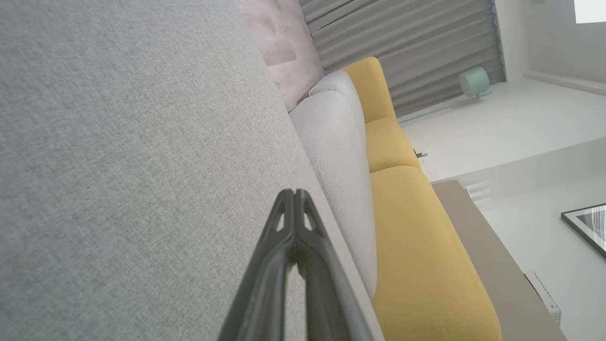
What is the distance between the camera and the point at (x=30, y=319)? 8.6 centimetres
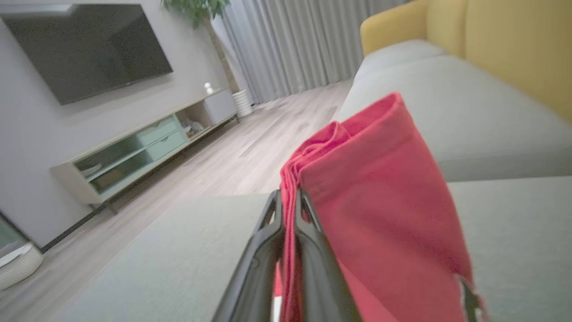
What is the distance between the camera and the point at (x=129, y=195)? 203.2 centimetres
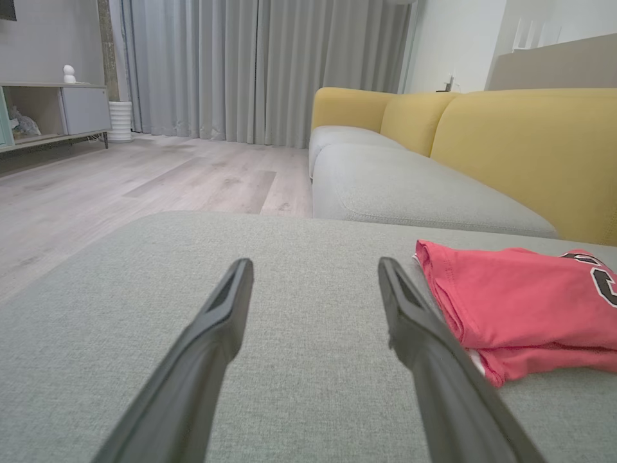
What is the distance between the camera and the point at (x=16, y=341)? 23.1 centimetres
